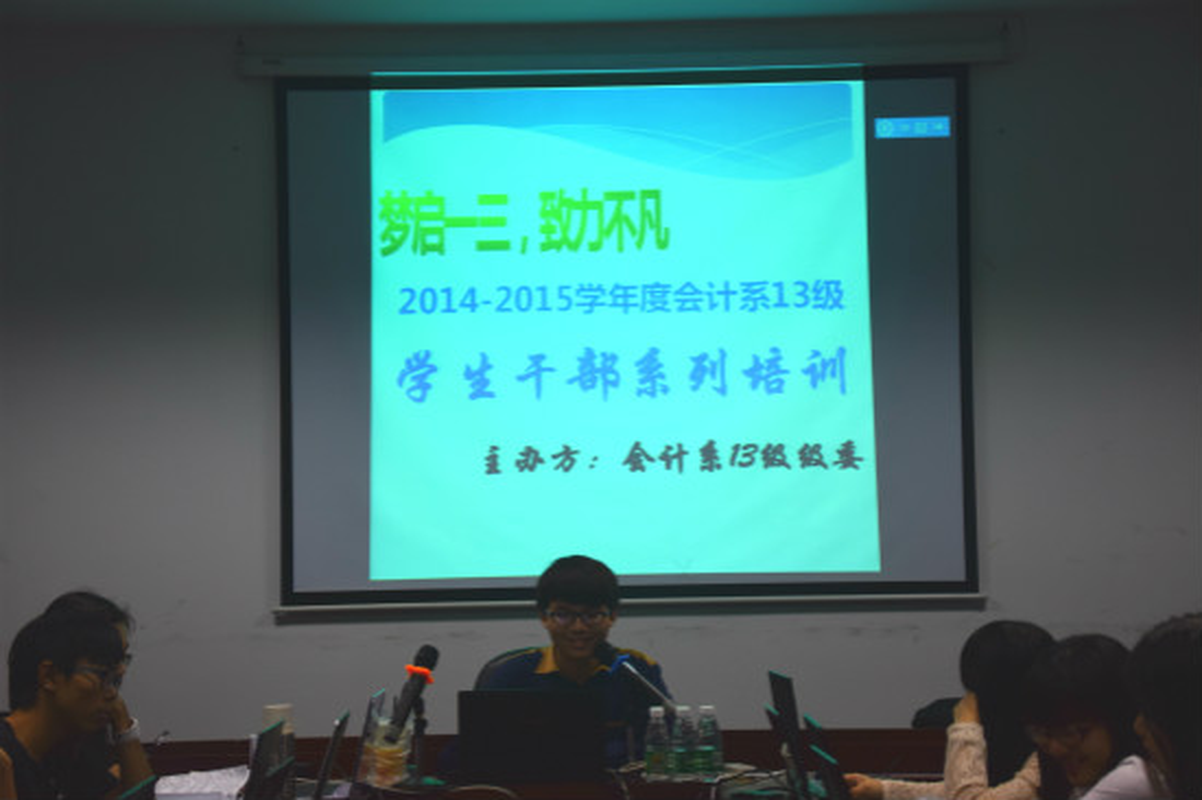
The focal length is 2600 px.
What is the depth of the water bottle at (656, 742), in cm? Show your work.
Edge pixels: (656, 706), (658, 780)
True span: about 17.1 cm
Span in the image = sqrt((658 - 656)^2 + (780 - 706)^2) = 74 px
Depth = focal length * true span / span in the image = 2600 * 17.1 / 74 = 600.8 cm
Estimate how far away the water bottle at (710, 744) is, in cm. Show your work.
Edge pixels: (709, 705), (709, 775)
True span: about 16.5 cm
Span in the image = 775 - 705 = 70 px
Depth = focal length * true span / span in the image = 2600 * 16.5 / 70 = 612.9 cm
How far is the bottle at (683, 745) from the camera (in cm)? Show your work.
Edge pixels: (683, 705), (683, 776)
True span: about 16.6 cm
Span in the image = 776 - 705 = 71 px
Depth = focal length * true span / span in the image = 2600 * 16.6 / 71 = 607.9 cm
